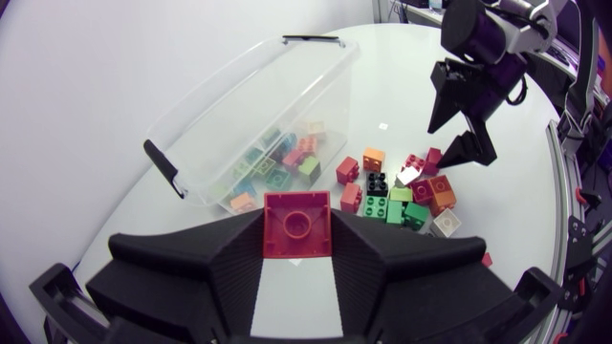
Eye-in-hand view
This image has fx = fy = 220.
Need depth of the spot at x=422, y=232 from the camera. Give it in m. About 0.248 metres
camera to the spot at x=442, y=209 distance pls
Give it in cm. About 23.6 centimetres
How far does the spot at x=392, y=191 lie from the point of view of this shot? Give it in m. About 0.269 metres
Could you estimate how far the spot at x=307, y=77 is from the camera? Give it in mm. About 368 millimetres
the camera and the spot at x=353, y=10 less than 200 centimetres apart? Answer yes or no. Yes
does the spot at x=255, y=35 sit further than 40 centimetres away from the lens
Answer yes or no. Yes
